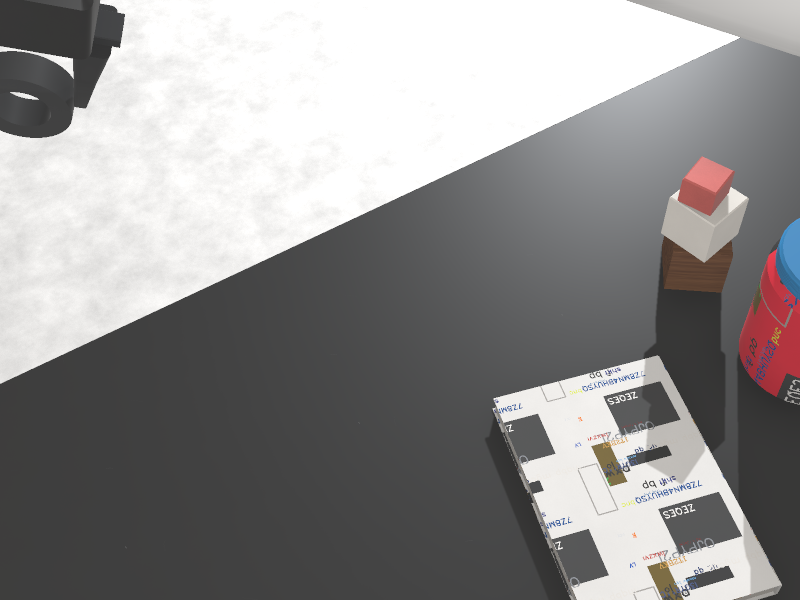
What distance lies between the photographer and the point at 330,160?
203.9 cm

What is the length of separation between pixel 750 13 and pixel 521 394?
0.630 meters

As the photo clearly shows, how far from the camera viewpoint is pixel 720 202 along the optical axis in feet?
2.699

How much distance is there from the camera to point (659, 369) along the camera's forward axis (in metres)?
0.822

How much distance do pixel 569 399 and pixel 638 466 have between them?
68 mm

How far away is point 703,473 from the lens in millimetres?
769

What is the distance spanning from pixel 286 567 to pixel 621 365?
0.275m

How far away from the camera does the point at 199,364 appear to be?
84.9 cm

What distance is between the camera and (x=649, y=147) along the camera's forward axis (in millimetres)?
980

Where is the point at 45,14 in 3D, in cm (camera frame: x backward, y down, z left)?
(-54.7, -13.5, 16.8)

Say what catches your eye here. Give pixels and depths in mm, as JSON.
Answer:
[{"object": "book", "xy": [631, 490], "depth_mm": 762}]

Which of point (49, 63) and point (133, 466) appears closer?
point (49, 63)

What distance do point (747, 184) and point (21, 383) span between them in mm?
594

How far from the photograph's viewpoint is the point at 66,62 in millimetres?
2216

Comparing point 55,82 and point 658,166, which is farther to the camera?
point 658,166

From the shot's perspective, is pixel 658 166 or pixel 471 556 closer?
pixel 471 556

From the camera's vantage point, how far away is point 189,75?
86.07 inches

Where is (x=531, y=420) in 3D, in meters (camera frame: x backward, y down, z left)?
(-0.797, 0.083, -0.091)
